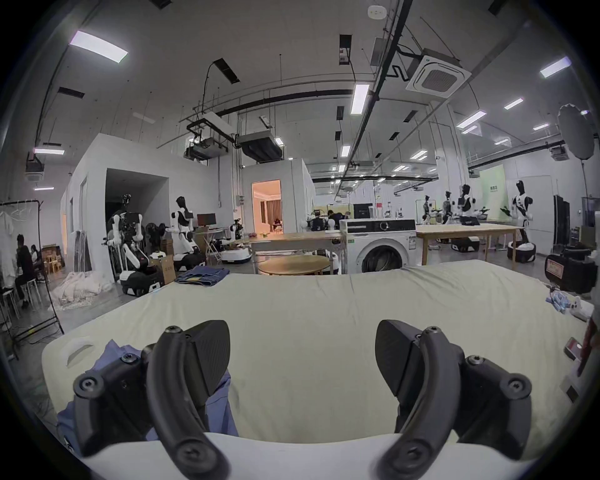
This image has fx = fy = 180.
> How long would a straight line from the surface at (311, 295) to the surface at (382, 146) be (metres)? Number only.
10.047
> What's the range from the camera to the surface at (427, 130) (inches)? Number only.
212.6
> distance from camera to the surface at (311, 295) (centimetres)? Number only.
69.6
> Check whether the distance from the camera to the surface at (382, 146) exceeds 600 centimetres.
Yes
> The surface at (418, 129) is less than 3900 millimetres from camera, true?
No
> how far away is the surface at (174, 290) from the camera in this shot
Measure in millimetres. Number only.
721
